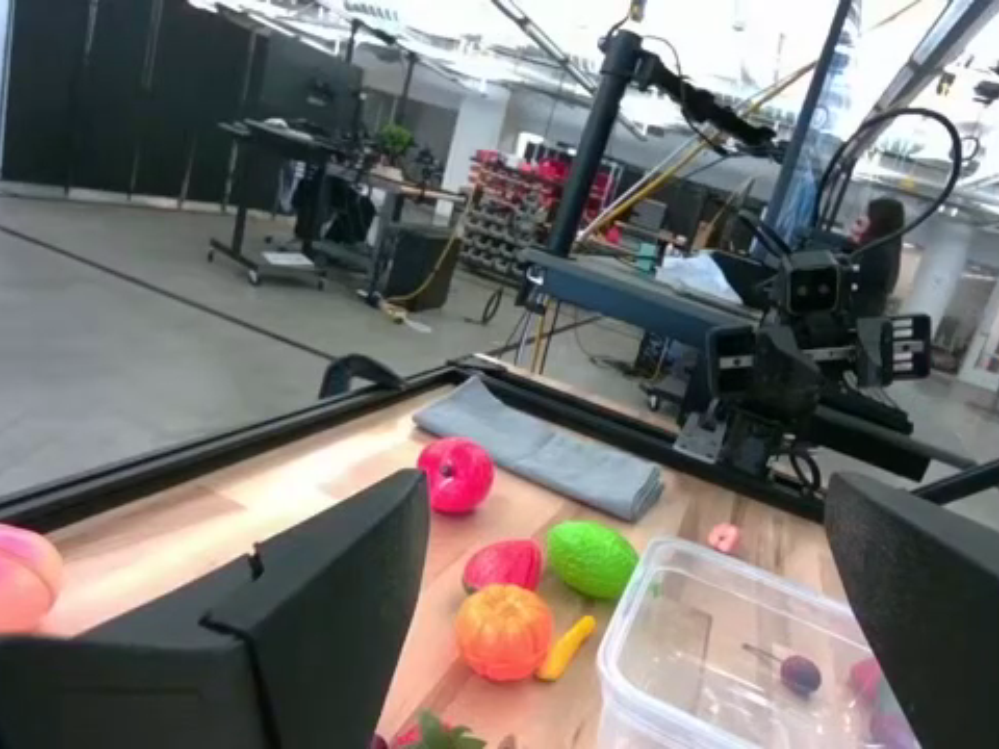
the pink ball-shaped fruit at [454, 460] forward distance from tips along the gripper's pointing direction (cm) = 29.4
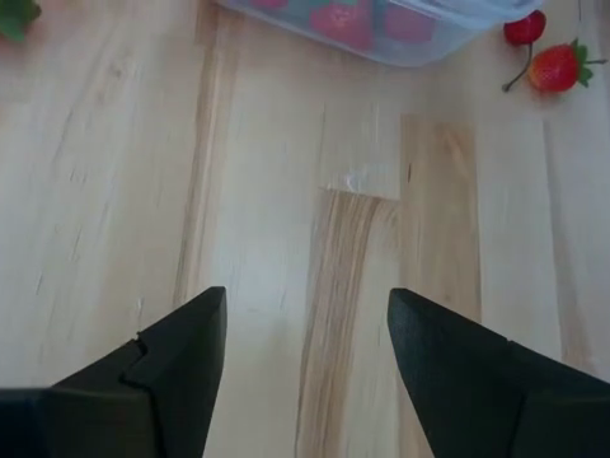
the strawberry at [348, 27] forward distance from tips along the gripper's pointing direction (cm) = 12.2
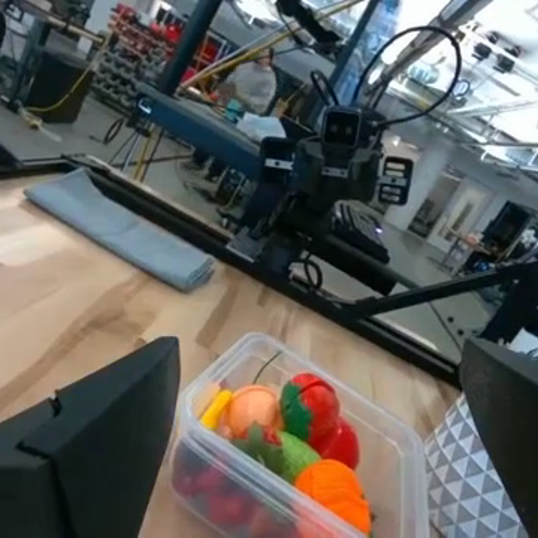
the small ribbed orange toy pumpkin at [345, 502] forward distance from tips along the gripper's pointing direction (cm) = 12.5
